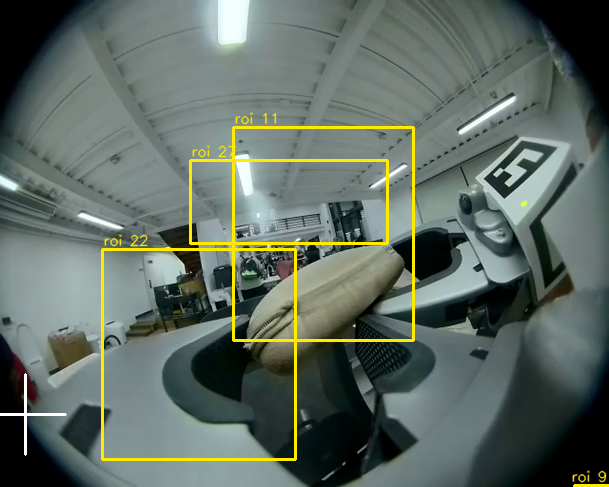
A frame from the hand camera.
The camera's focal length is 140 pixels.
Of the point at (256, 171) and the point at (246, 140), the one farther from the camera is the point at (256, 171).
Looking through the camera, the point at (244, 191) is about 244 cm away.
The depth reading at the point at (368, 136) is 201 cm.
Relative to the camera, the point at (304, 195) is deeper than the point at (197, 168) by 219 cm.
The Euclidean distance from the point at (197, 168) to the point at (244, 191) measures 90 cm.
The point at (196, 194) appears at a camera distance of 227 cm.
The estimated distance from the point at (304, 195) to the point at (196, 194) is 277 cm.
